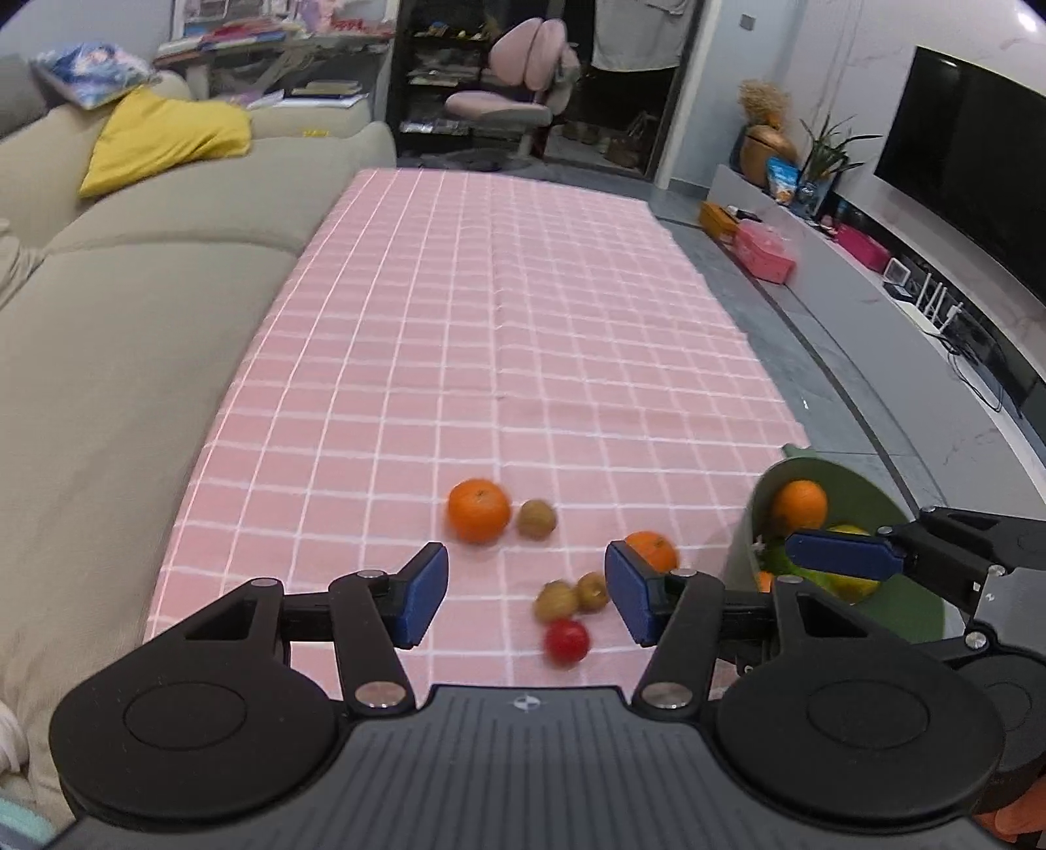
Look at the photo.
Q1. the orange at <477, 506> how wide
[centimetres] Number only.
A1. 4.1

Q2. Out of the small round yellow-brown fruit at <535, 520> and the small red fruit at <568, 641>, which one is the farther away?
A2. small round yellow-brown fruit

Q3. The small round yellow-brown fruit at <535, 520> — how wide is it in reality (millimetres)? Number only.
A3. 28

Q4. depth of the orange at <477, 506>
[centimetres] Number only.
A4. 30.8

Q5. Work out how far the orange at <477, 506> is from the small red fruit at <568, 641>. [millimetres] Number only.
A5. 103

